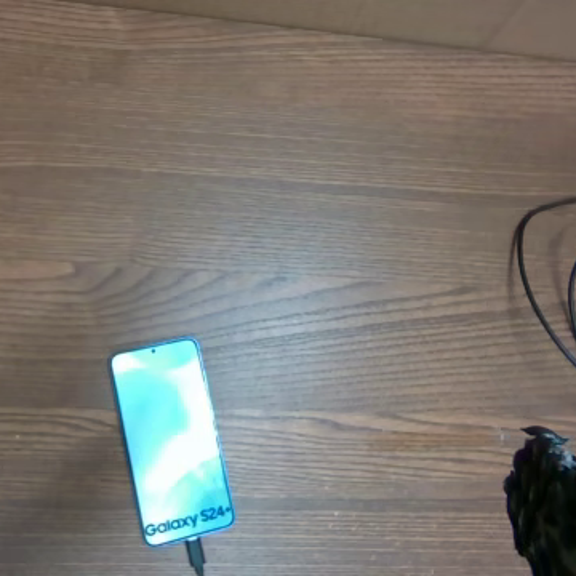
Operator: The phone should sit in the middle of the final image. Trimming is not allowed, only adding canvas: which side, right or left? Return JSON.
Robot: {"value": "left"}
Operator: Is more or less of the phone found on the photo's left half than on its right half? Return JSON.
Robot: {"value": "more"}
